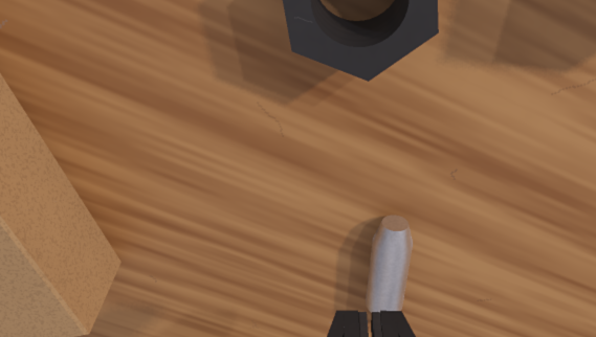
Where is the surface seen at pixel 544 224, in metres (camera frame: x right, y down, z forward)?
(0.074, 0.017, 0.176)

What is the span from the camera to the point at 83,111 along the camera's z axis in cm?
16.4

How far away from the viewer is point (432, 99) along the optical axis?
0.156 meters

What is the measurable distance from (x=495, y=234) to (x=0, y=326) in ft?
0.471

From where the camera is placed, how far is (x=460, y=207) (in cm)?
17.4

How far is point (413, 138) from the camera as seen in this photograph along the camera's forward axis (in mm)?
162

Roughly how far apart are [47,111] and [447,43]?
10.6 cm

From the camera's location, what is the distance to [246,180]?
0.173m

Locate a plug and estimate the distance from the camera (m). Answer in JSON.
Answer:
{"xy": [389, 265], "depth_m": 0.172}

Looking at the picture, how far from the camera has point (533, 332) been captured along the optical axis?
201 mm

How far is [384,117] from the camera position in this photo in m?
0.160

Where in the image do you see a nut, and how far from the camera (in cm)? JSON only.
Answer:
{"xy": [365, 37], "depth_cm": 13.6}

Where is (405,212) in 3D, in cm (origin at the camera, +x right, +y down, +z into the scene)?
(3.2, 1.3, 17.6)

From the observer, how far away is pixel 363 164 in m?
0.168

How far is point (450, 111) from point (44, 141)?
0.111m
